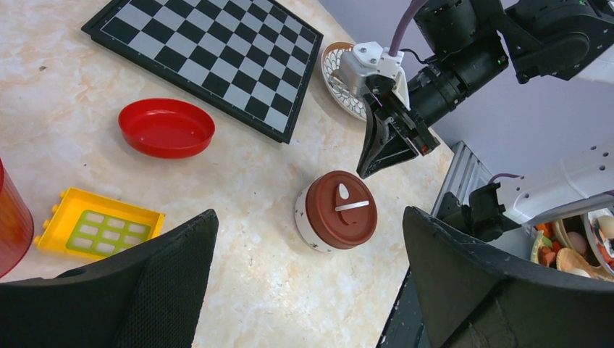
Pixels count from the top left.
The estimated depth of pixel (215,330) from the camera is 36.3 centimeters.
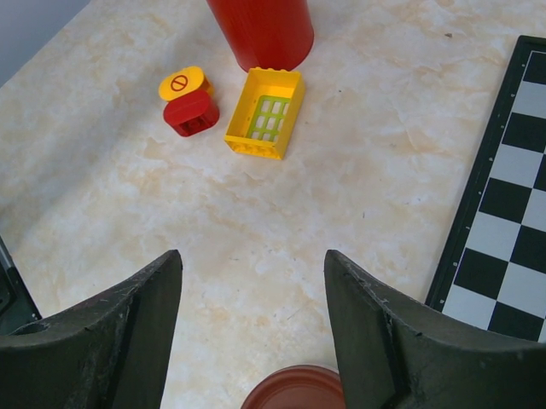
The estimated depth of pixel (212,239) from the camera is 41.7 centimeters.
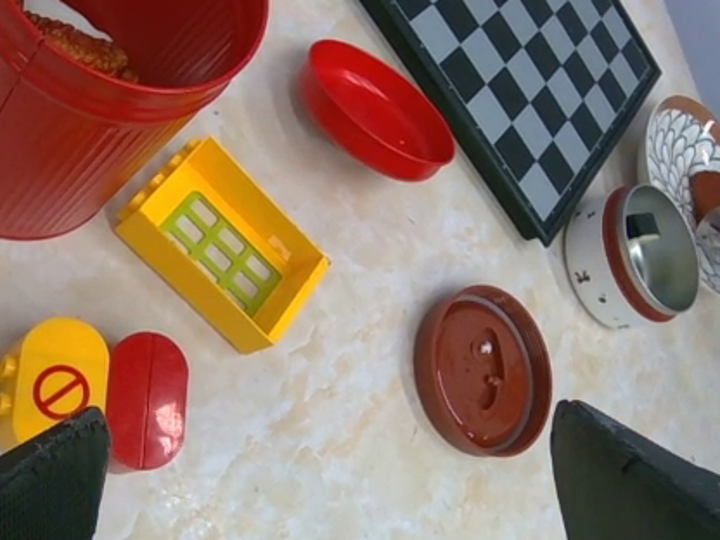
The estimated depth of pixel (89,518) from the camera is 13.1 centimeters.
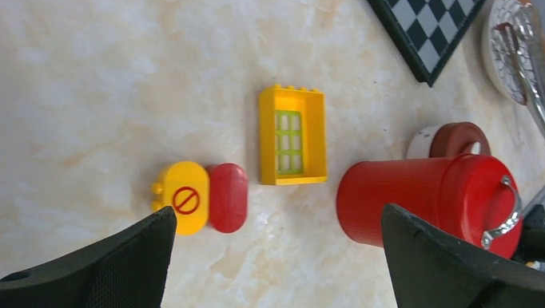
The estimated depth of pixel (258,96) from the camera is 36.9 centimeters.
